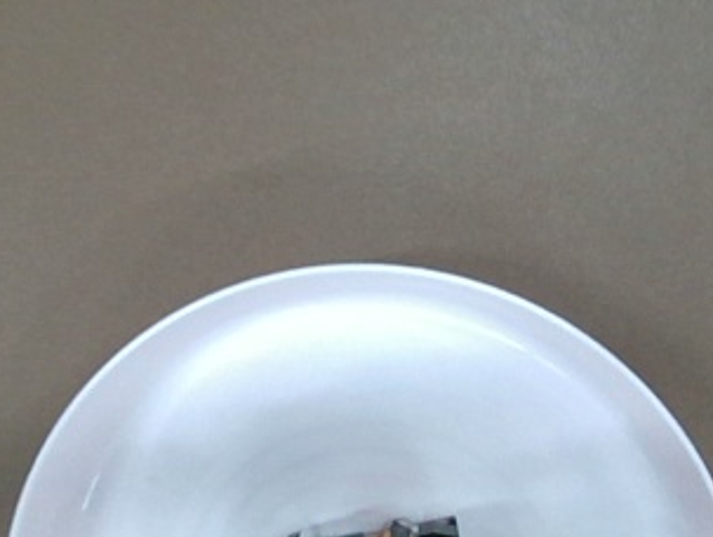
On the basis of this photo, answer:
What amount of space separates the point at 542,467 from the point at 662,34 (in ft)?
0.365

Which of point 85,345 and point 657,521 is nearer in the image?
point 657,521

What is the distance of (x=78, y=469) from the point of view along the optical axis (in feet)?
0.765

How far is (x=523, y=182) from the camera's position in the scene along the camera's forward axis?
0.755 feet

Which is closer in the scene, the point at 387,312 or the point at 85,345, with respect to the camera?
the point at 387,312

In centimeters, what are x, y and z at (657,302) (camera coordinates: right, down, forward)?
(7.6, 0.9, 22.7)

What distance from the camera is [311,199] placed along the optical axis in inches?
9.30

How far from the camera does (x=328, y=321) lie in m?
0.227

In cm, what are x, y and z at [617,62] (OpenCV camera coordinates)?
(6.5, -5.1, 22.6)

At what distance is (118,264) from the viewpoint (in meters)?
0.243

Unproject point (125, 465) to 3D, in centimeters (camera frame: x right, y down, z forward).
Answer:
(-6.0, 5.1, 23.6)

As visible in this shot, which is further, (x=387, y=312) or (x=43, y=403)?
(x=43, y=403)

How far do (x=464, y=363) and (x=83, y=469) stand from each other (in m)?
0.101

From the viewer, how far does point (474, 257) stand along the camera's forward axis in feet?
0.763

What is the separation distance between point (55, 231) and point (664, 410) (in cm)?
16.1

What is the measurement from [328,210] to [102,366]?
0.242 ft

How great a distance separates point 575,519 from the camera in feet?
0.741

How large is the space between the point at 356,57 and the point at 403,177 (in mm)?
32

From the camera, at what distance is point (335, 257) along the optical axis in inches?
9.32

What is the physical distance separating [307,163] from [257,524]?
95mm

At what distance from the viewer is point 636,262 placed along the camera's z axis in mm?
228
